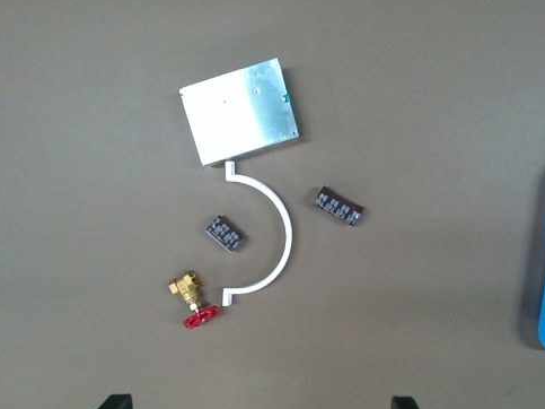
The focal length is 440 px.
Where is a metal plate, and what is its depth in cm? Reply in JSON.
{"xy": [238, 111], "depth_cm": 54.7}
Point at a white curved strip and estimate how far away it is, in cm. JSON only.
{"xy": [231, 176], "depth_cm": 57.5}
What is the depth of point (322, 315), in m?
0.628
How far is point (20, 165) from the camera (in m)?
0.612
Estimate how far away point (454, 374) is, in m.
0.633
